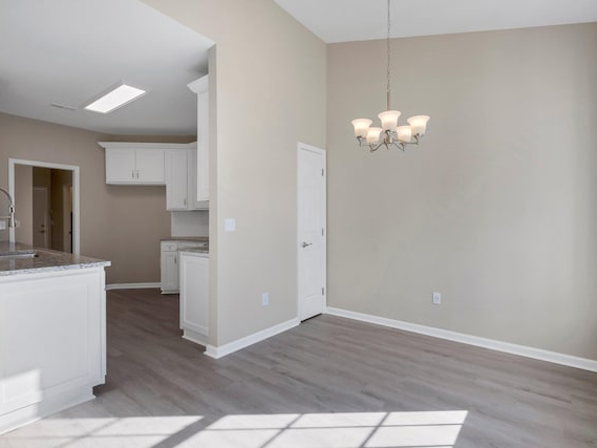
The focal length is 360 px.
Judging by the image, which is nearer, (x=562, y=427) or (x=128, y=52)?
(x=562, y=427)

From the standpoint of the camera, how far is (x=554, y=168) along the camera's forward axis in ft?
10.2

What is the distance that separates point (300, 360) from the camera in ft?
10.1

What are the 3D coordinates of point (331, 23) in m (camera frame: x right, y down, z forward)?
(0.35, -2.14, 3.81)

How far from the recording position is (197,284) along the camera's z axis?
11.3ft

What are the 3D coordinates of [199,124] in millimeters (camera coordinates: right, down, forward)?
(-937, -946, 3378)

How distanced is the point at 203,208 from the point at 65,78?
2555 millimetres

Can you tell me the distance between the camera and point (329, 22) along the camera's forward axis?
149 inches

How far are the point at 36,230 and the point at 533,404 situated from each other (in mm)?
8968

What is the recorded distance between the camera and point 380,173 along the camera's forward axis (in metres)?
4.01

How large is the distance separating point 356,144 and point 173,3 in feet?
7.65

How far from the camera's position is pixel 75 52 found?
10.4 ft

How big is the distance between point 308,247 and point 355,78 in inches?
80.9

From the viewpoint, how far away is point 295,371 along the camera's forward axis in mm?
2838

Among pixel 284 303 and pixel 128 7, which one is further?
pixel 284 303

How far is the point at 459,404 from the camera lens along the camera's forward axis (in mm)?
2381

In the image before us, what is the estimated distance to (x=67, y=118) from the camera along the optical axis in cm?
509

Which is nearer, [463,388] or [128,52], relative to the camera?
[463,388]

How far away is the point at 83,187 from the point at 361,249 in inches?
177

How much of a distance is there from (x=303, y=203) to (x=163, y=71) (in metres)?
2.01

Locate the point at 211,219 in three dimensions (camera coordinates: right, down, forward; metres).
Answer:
(-0.76, -0.04, 3.10)

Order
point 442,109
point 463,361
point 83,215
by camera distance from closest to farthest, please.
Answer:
point 463,361
point 442,109
point 83,215

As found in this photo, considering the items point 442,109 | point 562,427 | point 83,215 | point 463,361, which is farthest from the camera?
point 83,215
